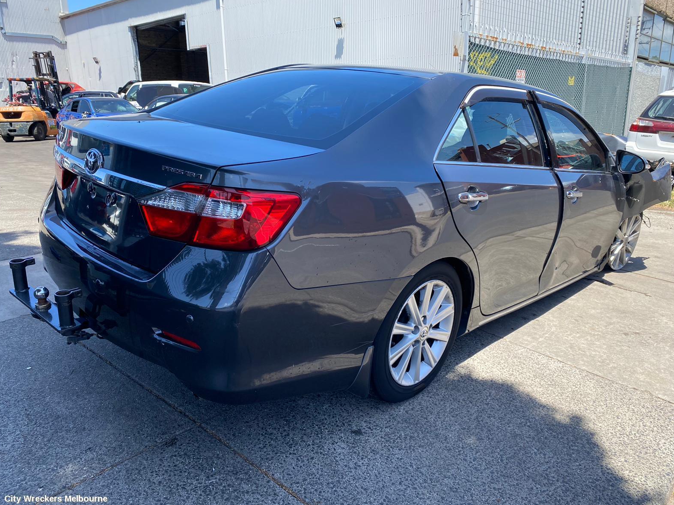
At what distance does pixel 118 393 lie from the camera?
2.84 metres

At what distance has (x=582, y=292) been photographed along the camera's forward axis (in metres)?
4.88

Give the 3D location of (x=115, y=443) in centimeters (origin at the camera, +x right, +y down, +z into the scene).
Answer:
(-98, 85, 245)

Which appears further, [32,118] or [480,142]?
[32,118]

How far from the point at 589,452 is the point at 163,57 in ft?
126

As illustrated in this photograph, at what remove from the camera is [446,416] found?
2.81m

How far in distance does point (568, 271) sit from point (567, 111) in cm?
117

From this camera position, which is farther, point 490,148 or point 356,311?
point 490,148

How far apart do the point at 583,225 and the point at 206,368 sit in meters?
3.05

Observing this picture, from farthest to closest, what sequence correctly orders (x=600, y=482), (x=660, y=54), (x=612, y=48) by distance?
1. (x=660, y=54)
2. (x=612, y=48)
3. (x=600, y=482)

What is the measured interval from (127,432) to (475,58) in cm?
1235

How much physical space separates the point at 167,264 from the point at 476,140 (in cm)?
180

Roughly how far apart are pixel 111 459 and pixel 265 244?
1196 mm

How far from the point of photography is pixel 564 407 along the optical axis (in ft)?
9.74

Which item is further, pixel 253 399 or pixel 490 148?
pixel 490 148

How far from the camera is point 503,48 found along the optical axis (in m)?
13.2

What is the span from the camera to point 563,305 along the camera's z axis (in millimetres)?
4530

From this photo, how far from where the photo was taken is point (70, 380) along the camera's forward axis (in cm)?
297

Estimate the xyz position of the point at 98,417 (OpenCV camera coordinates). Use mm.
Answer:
(-1140, 787, 2639)

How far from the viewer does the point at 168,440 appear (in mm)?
2487

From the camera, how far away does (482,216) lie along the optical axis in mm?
2920

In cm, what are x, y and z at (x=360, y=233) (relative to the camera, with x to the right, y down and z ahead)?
(10, -8, 227)

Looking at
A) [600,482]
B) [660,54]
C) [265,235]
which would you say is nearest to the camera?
[265,235]
